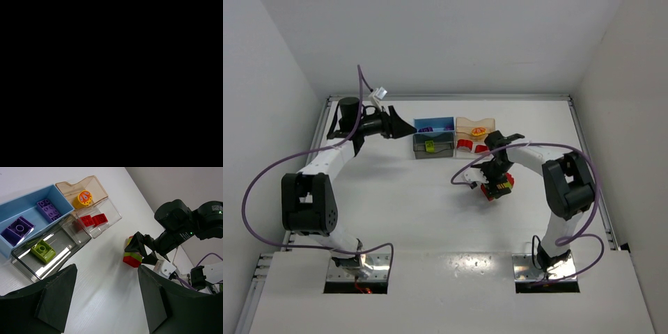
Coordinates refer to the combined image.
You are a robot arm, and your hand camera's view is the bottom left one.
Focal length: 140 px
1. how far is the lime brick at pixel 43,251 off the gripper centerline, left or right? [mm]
Roughly 148 mm left.
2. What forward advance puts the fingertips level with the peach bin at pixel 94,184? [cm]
Estimated 37.8 cm.
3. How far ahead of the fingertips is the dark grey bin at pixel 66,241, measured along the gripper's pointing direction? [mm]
179 mm or so.
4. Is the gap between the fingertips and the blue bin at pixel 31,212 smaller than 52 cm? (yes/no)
Yes.
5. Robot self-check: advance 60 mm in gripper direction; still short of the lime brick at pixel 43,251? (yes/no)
Yes.
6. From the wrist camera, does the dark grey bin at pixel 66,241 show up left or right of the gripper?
Left.
